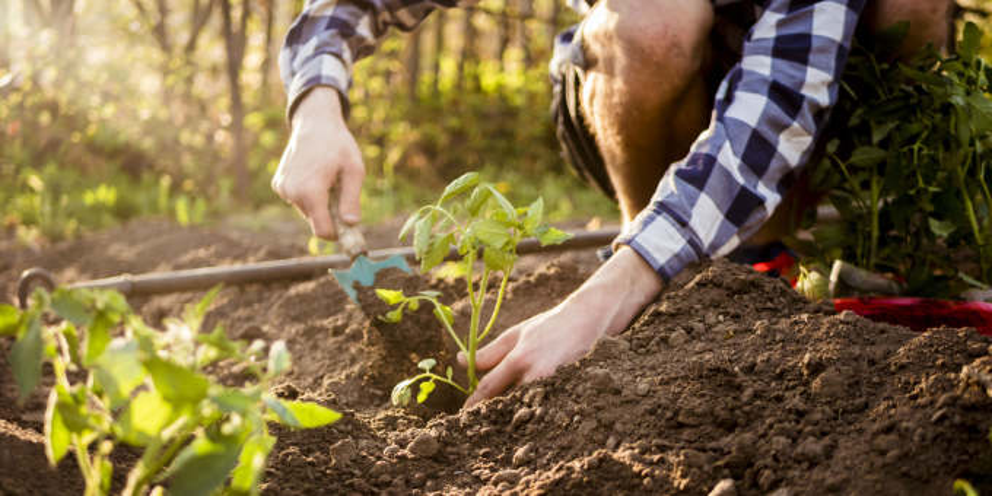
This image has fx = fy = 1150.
Estimate, in the real 3D scene, the distance from the garden hand tool at column 359, row 257 to the young plant in soil at column 473, row 242. Measure in cm.
27
Give the depth of the young plant in soil at column 473, row 242 relative to the camera. Measure in cm.
115
How far into the scene is the garden hand tool at column 359, row 257, counting from the camera, in cm?
138
